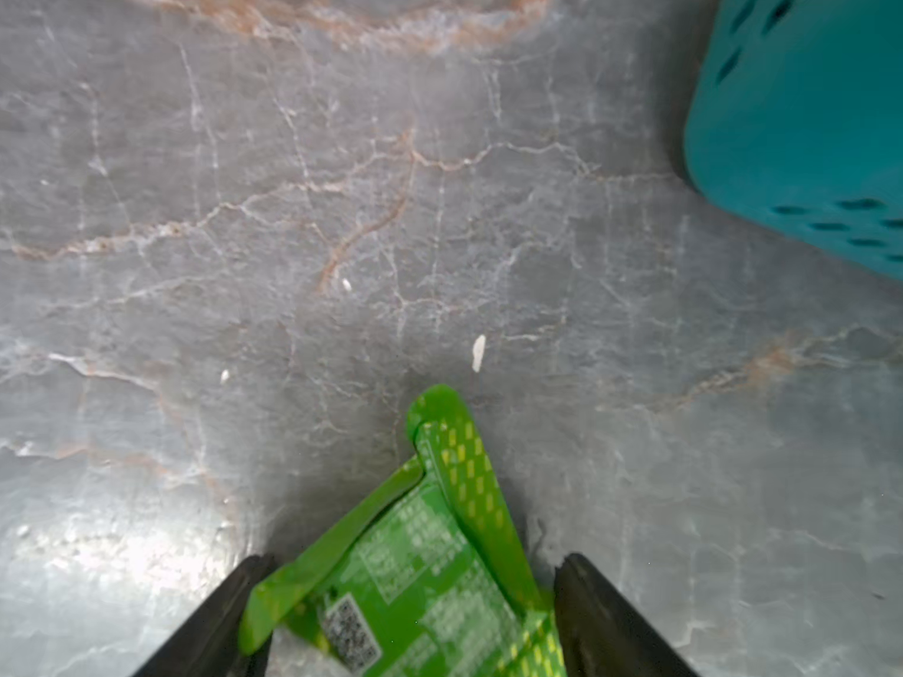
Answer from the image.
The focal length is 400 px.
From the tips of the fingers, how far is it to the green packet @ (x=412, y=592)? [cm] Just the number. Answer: 1.1
